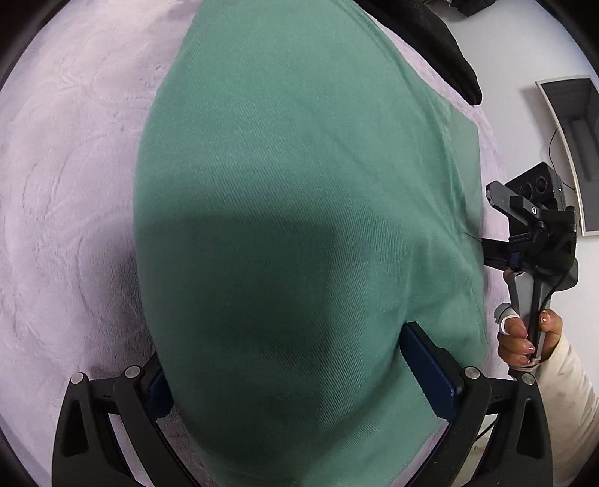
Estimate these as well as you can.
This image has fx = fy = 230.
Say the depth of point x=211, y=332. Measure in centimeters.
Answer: I'd estimate 6.7 centimeters.
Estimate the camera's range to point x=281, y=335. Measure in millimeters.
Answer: I'd say 75 millimeters.
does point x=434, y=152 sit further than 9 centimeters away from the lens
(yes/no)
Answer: Yes.
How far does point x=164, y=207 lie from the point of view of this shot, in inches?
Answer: Approximately 2.6 inches.
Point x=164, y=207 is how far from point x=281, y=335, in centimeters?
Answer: The distance is about 5.8 centimeters.
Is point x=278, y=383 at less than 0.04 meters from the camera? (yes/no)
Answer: No.
